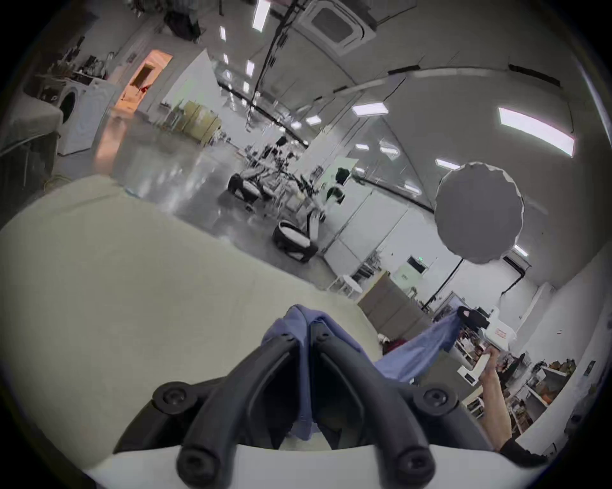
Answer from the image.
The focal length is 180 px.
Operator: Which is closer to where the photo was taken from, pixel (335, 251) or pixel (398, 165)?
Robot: Pixel (335, 251) is closest.
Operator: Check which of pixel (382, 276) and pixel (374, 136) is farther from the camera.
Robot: Pixel (374, 136) is further.
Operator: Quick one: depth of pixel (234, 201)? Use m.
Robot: Around 3.29 meters.
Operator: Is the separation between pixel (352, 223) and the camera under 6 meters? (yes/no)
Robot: yes
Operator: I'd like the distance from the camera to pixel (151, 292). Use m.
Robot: It's roughly 0.38 meters from the lens.
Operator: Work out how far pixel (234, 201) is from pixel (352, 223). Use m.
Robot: About 2.38 meters.
